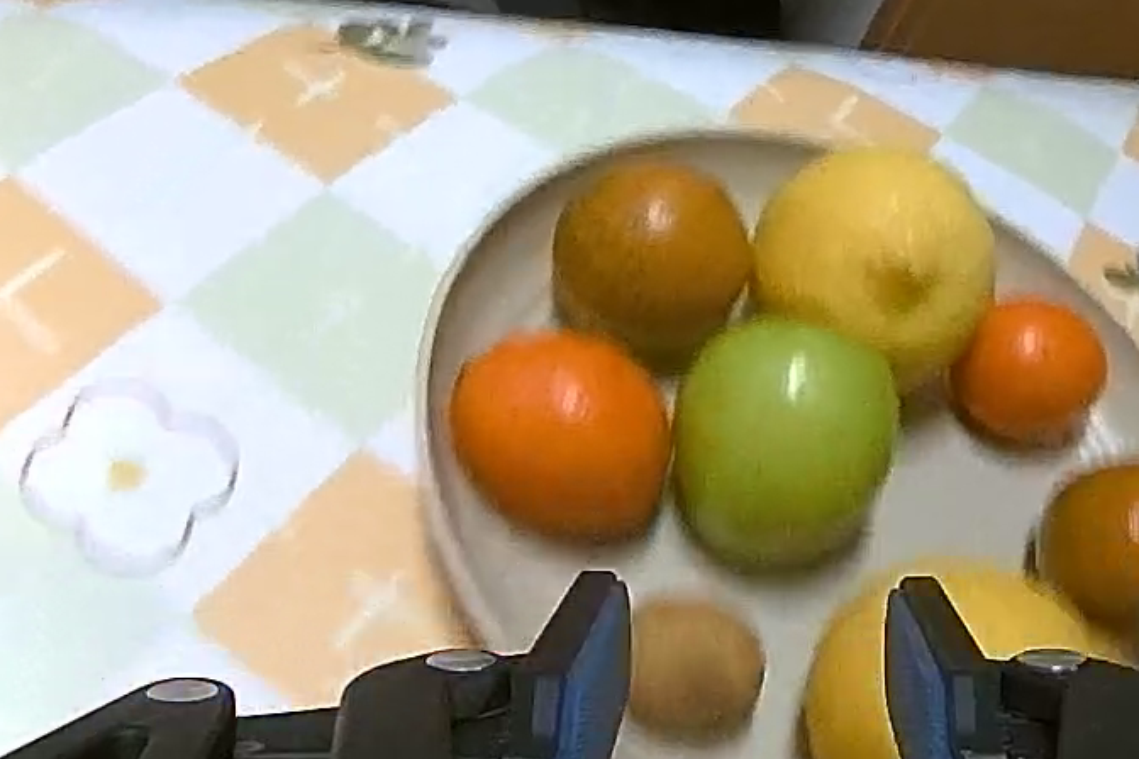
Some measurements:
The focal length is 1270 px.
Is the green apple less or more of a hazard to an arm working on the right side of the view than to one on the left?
more
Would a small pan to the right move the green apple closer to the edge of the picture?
no
